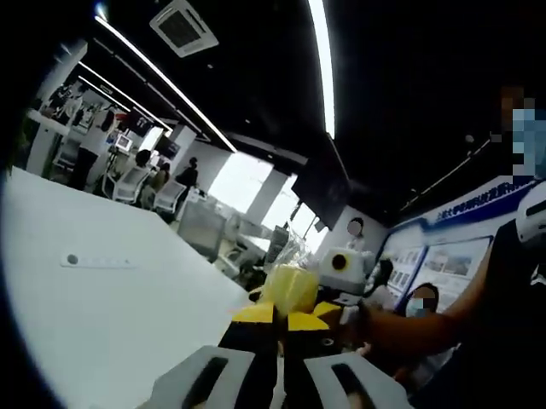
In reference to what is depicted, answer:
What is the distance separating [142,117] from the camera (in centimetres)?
197.7

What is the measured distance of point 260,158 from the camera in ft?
15.70

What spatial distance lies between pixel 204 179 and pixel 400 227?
5.23 meters

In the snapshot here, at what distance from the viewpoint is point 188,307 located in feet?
1.44

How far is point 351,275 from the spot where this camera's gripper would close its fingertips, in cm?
17.3

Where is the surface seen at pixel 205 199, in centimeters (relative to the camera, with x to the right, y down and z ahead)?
(-173.7, -46.5, 382.6)

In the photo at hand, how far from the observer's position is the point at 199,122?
4.35 meters

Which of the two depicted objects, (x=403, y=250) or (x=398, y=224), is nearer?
(x=403, y=250)

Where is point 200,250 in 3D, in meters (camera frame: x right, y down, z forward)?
(-0.668, 0.244, 1.360)

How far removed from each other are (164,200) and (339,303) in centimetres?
289.9

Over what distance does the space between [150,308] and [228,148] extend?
5.32 metres

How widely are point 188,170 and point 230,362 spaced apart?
345.4 centimetres

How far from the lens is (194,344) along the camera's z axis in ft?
1.04

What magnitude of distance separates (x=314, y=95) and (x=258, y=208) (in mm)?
3099

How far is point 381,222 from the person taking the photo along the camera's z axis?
3.88 metres

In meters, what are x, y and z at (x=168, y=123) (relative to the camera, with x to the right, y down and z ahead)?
(-3.757, -3.199, 4.481)

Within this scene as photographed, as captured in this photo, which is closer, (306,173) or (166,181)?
(306,173)

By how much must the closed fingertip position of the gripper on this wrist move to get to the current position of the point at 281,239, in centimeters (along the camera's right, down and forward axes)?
(-0.1, 5.6, 85.4)

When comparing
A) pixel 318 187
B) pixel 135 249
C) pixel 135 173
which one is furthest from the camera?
pixel 135 173

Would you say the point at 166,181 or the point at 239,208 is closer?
the point at 166,181

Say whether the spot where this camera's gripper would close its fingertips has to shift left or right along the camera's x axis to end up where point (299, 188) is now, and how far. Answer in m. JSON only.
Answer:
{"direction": "right", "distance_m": 0.079}

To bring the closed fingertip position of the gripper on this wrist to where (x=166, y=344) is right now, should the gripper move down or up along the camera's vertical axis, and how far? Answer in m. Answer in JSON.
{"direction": "down", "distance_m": 0.219}

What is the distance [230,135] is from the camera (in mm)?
4212

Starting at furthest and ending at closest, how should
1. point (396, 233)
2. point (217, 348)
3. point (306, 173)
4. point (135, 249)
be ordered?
1. point (396, 233)
2. point (306, 173)
3. point (135, 249)
4. point (217, 348)

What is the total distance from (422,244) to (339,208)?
1788 mm

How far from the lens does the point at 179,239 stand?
88.1cm

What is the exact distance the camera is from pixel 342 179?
3.495 ft
